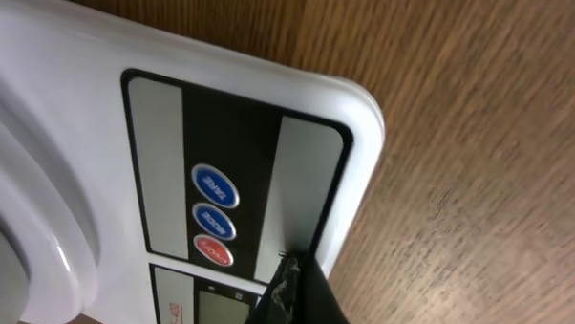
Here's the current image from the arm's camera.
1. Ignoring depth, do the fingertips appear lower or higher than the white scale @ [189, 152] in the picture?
lower
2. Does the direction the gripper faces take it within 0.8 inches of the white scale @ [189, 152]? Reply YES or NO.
NO
